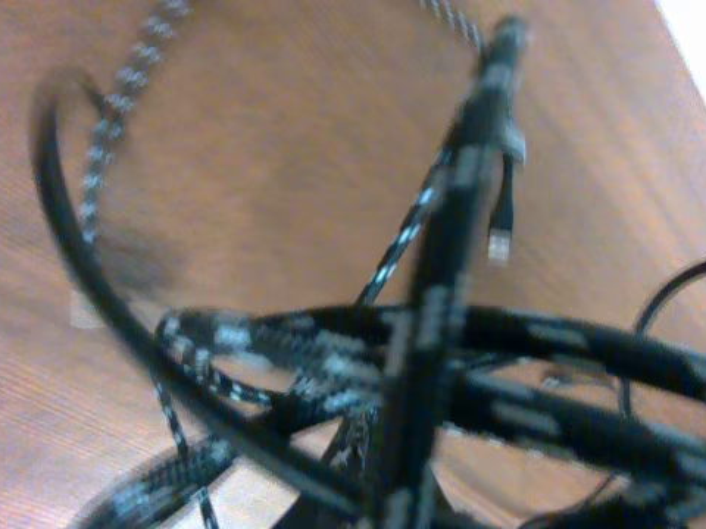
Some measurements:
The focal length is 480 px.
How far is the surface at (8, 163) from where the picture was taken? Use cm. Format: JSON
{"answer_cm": 18.8}
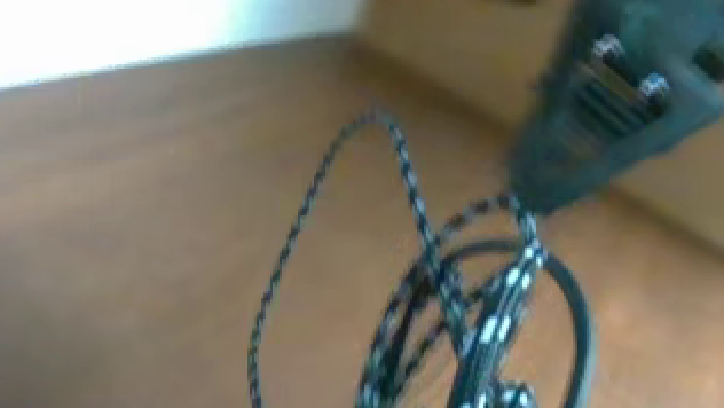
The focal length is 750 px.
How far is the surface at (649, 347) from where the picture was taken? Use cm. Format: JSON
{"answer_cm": 63.2}
